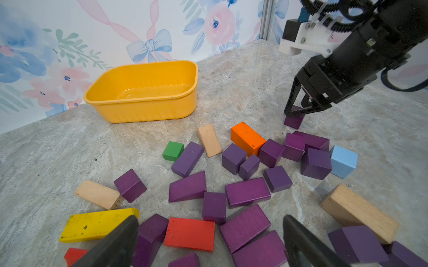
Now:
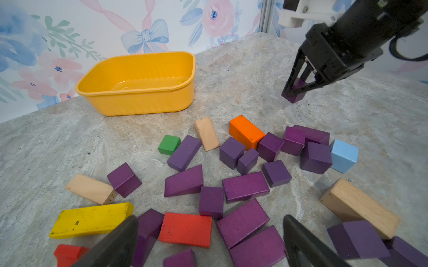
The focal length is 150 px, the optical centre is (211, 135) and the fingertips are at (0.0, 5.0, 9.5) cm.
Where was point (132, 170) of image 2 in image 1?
[137, 176]
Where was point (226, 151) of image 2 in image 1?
[228, 158]
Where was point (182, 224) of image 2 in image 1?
[186, 229]
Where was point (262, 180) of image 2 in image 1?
[263, 185]
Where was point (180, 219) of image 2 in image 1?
[184, 224]
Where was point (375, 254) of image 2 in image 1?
[374, 259]
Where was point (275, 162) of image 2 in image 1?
[276, 167]
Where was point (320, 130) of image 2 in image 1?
[320, 137]
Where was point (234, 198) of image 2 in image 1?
[236, 203]
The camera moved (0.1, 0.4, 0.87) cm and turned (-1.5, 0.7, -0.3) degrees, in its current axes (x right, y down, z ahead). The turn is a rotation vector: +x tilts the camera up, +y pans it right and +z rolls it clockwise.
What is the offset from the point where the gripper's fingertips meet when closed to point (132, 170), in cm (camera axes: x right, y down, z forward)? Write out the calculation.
Match in image 1: (137, 176)
Lens distortion: small
Without the rotation = (137, 176) rotated by (1.5, -0.7, 0.3) degrees = (135, 172)
Disparity in x = 135 - 132 = 3 px, too small to triangulate
Estimated depth ≈ 21.8 cm
Right of the camera ≈ -11.4 cm
Down from the camera ≈ 4.7 cm
Offset = (right, down, depth) - fingertips = (-11.4, 4.7, 21.8) - (0.0, 5.0, 9.5) = (-11.4, -0.3, 12.3) cm
Would closing now pinch that exact spot? no
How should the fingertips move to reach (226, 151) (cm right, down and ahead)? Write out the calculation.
Match in image 1: (228, 158)
Lens distortion: small
Without the rotation = (228, 158) rotated by (1.5, -0.7, 0.3) degrees = (226, 154)
Disparity in y = 154 - 151 = 3 px, too small to triangulate
Estimated depth ≈ 22.4 cm
Right of the camera = (x - centre x) * depth / focal length = (226 - 211) * 22.4 / 150 = 2.2 cm
Down from the camera = (y - centre y) * depth / focal length = (151 - 135) * 22.4 / 150 = 2.4 cm
Offset = (right, down, depth) - fingertips = (2.2, 2.4, 22.4) - (0.0, 5.0, 9.5) = (2.2, -2.6, 12.9) cm
Would closing now pinch that exact spot? no
